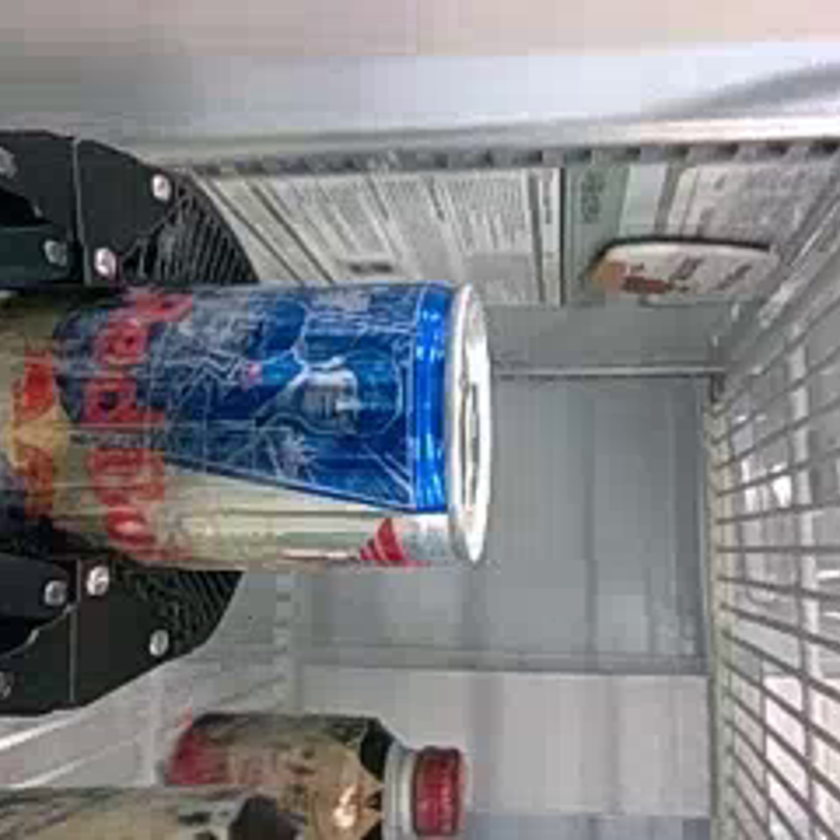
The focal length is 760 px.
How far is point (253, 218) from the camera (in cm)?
27.3
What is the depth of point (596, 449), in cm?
51.5
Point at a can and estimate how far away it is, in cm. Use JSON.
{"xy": [225, 428], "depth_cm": 12.9}
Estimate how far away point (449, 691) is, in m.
0.48
